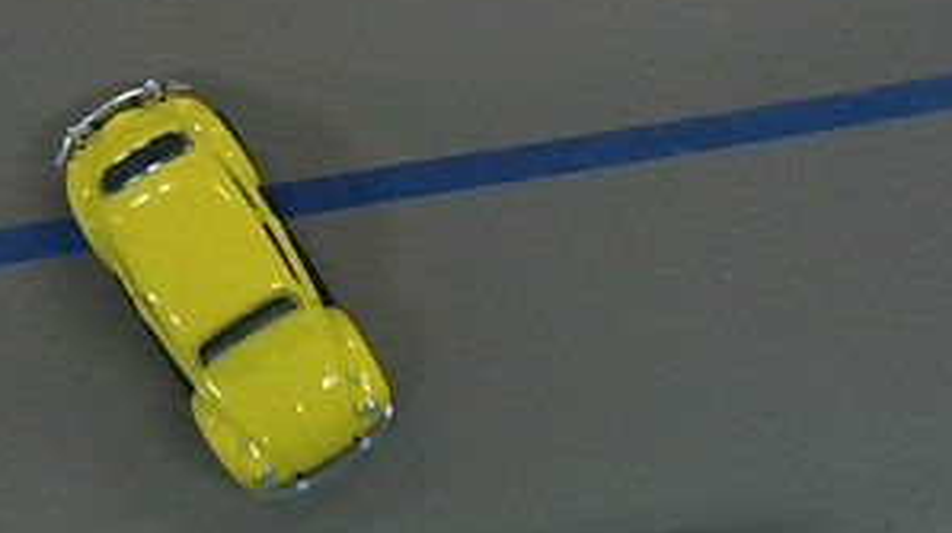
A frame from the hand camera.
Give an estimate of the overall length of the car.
approx. 118 millimetres
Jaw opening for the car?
approx. 42 millimetres
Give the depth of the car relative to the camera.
approx. 374 millimetres
